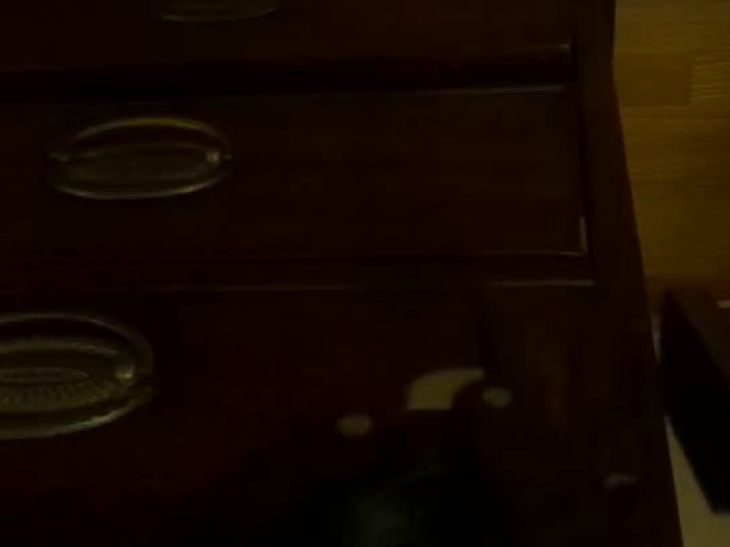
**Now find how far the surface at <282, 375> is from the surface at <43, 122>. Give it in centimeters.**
approximately 26.9 cm

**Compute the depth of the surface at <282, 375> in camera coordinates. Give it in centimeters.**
approximately 40.1 cm

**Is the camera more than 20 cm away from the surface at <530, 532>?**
no

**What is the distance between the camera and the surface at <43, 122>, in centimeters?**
approximately 58.0 cm

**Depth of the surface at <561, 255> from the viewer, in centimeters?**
approximately 43.9 cm

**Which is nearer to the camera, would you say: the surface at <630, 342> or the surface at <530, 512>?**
the surface at <530, 512>

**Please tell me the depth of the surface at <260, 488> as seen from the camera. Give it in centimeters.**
approximately 11.0 cm

